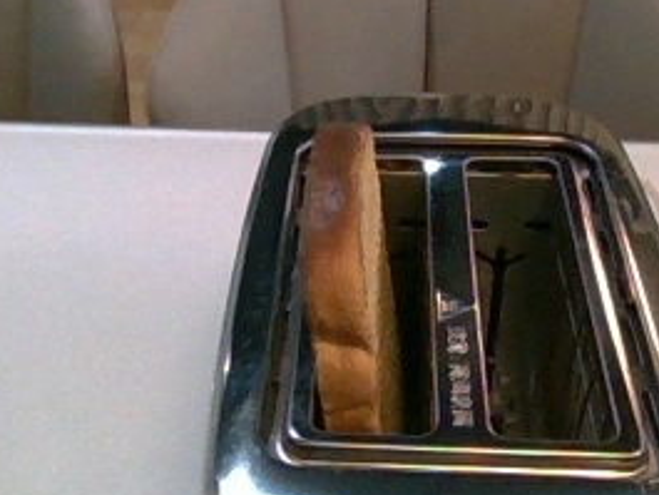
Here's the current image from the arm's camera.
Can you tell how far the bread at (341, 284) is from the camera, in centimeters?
30.5 cm
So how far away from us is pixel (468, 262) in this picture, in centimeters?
35.9 cm
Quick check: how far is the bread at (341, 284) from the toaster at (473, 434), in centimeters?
5.8 cm
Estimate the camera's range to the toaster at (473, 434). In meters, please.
0.294 m
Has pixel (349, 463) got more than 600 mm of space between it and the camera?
no
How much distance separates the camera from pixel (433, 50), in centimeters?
91.7 cm
